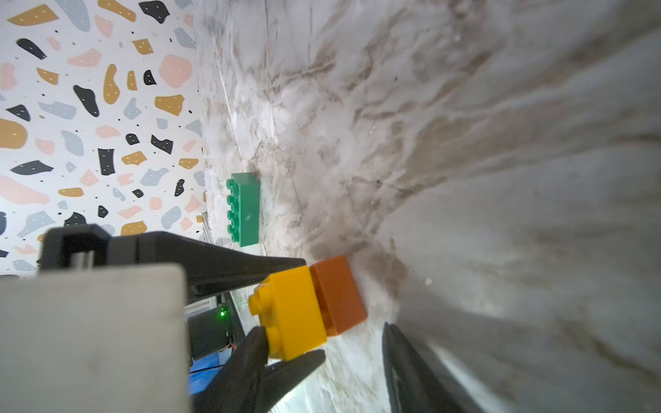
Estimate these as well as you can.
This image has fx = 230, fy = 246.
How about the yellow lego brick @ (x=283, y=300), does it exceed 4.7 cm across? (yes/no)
no
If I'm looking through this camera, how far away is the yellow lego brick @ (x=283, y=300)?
The depth is 9.9 cm.
